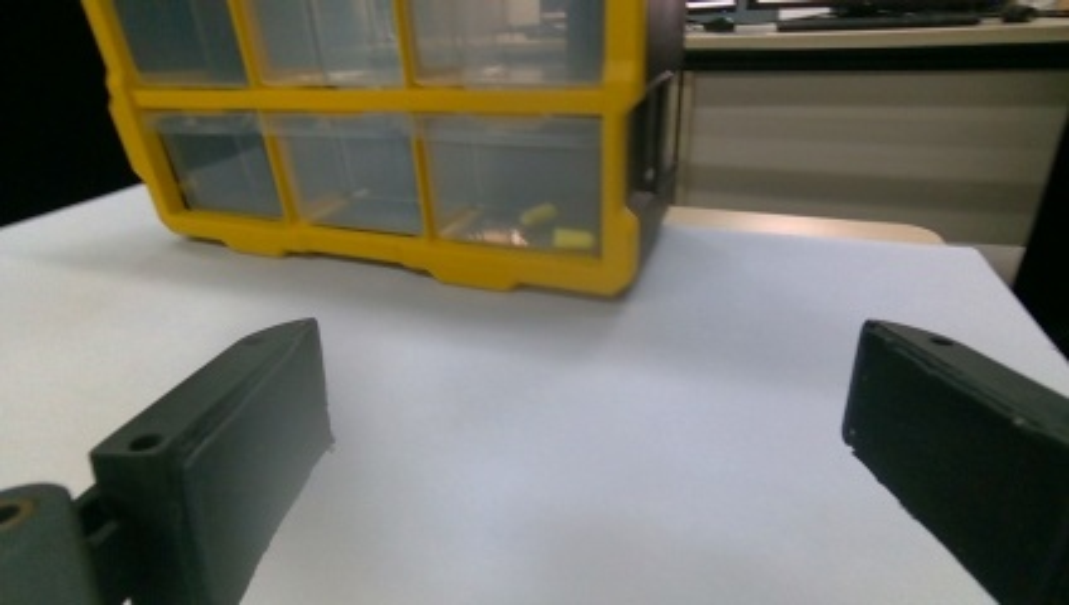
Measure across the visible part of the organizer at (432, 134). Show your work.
Real span ≈ 40.8 cm
Edge pixels: (127, 147), (671, 147)
Span in the image = 671 - 127 = 544 px
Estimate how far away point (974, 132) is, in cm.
118.3
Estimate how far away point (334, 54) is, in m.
0.329
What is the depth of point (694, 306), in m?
0.311
